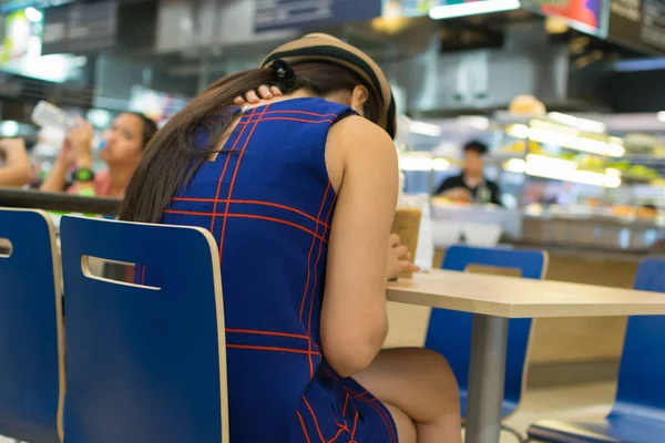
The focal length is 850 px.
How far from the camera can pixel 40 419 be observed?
1648 millimetres

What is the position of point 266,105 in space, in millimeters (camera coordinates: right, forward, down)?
(-110, 1412, -192)

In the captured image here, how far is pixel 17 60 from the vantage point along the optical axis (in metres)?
8.86

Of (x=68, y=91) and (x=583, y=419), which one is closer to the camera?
(x=583, y=419)

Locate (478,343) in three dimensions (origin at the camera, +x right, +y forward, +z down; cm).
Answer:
(28, 163, 24)

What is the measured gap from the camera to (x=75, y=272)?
1.34 m

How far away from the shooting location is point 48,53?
8.42 m

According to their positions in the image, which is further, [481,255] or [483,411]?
[481,255]

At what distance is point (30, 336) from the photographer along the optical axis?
1.63m

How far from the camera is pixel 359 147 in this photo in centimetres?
134

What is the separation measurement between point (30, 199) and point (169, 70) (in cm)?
637

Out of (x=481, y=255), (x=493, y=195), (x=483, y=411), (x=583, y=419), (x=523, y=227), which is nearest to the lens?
(x=483, y=411)

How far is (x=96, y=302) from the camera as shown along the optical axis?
4.24 ft

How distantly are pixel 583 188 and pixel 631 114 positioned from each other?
1218mm

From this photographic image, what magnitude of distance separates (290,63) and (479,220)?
13.2 feet

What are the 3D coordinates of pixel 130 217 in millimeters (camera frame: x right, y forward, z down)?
(-352, 1479, -7)

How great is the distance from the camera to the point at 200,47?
8352 millimetres

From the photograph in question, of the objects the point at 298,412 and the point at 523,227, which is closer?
the point at 298,412

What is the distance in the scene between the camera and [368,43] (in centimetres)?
771

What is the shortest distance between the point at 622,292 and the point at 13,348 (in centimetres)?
126

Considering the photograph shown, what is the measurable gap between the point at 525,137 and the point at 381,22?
1619 mm

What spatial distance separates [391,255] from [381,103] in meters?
0.32

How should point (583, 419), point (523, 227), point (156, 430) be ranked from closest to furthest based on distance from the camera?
point (156, 430) → point (583, 419) → point (523, 227)
